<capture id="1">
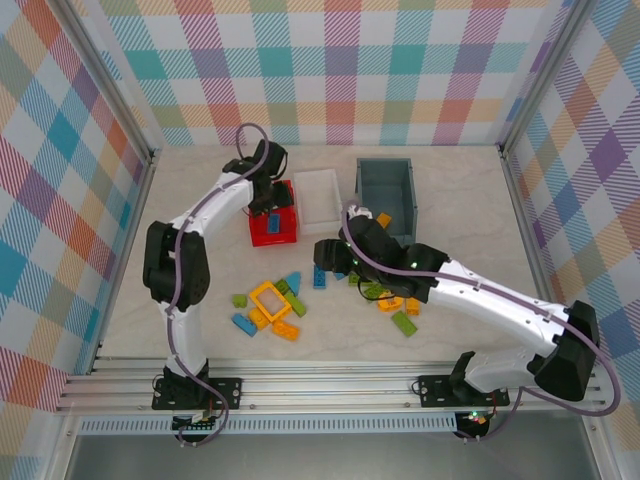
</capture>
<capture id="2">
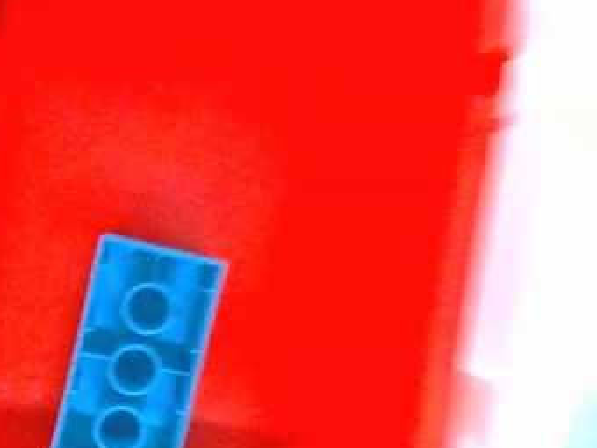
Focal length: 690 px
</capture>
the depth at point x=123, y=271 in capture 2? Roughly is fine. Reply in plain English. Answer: The depth is 169 mm.
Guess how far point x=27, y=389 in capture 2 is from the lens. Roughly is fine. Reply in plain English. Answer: It's roughly 182 mm from the lens.
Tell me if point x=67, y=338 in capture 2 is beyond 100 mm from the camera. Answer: yes
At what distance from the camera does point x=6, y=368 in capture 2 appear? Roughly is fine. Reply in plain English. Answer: Point x=6, y=368 in capture 2 sits about 181 mm away.
